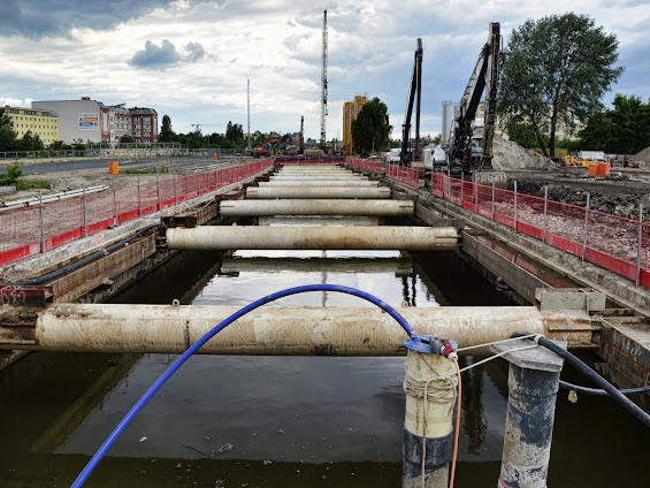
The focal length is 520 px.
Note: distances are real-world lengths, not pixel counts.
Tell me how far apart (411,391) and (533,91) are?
178 ft

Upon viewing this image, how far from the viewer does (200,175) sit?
944 inches

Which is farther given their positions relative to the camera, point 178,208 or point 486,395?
point 178,208

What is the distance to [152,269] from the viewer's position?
13853 millimetres

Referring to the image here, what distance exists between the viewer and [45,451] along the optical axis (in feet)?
18.9

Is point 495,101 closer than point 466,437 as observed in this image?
No

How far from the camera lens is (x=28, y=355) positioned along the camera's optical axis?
7.87 m

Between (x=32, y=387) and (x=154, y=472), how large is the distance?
2949 millimetres

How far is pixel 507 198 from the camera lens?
13.0 m

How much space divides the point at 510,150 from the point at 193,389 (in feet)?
164

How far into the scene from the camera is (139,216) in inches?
547

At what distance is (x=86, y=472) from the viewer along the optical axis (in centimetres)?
301

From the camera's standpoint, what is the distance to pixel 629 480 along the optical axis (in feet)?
17.2

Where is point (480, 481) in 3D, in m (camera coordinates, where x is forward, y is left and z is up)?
(5.24, -1.56, -2.39)

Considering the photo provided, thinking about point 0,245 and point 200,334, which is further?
point 0,245

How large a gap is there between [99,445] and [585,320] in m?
5.63

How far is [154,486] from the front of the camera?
16.7 ft

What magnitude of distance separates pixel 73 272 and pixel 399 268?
31.3 feet

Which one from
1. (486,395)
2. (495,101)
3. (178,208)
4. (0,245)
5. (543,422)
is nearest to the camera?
(543,422)

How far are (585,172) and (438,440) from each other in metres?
44.6

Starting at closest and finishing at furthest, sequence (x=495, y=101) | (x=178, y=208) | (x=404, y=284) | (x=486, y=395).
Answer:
(x=486, y=395) < (x=404, y=284) < (x=178, y=208) < (x=495, y=101)

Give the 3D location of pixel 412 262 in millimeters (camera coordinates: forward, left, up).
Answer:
(16405, -2748, -597)

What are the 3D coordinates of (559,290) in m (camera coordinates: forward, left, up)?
(6.24, -2.81, -0.56)
